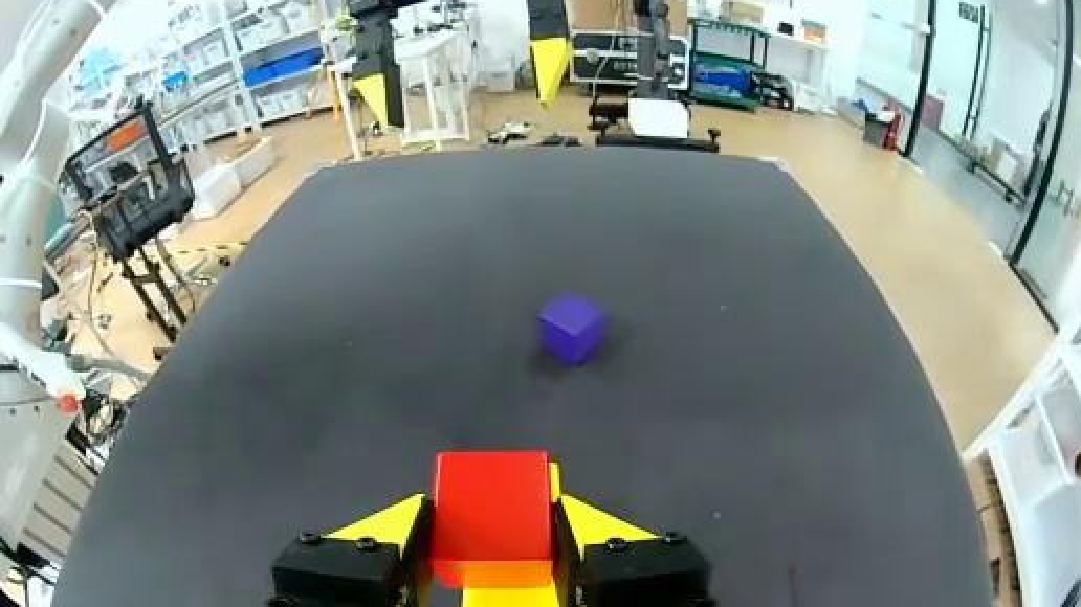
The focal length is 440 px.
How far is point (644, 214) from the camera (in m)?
0.41
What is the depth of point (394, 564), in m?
0.08
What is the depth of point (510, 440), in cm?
25.4
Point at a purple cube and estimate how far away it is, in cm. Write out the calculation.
Position in the image: (570, 319)
Opposite edges: (543, 310), (595, 345)
Size in the image = √((595 − 543)² + (345 − 310)²) = 63 px
Real size ≈ 4.2 cm
Distance from the camera = focal length × real size / size in the image = 440 × 4.2 / 63 = 29.3 cm
